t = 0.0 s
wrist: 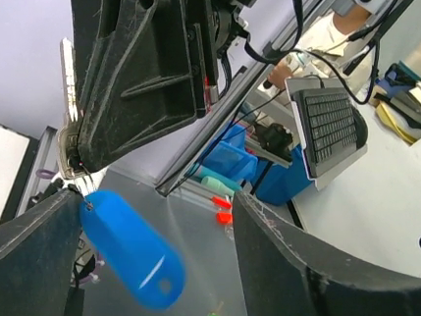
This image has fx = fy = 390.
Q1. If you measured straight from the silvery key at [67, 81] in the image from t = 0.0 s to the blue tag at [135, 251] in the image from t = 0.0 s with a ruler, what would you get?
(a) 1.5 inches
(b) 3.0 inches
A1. b

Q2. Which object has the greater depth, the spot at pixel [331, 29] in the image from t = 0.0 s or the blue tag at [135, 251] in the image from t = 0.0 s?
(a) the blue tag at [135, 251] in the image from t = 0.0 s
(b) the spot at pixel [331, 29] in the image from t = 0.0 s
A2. b

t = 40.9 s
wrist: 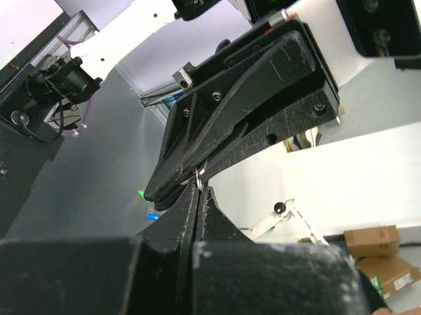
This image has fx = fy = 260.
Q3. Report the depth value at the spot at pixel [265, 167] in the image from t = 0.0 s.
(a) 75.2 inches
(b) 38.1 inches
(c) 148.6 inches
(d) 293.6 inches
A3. a

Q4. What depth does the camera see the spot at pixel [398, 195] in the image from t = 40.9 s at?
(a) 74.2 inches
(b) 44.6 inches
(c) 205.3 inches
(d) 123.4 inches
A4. a

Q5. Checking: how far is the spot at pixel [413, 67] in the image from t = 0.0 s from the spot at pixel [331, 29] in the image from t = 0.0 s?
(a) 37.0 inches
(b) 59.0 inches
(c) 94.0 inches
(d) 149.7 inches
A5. c

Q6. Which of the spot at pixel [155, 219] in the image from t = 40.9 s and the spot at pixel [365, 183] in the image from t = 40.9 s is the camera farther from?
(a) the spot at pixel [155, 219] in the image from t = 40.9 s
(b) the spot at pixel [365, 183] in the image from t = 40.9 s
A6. b

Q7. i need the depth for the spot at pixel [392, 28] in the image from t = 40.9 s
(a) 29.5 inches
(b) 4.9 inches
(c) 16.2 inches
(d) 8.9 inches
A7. b

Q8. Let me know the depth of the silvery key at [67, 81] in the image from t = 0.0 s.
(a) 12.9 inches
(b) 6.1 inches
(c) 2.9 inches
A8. b

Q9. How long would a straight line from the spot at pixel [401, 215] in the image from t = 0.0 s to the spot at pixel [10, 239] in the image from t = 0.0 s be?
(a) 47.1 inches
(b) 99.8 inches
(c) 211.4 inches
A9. b

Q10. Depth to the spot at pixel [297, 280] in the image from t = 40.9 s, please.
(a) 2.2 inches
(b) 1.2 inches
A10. b

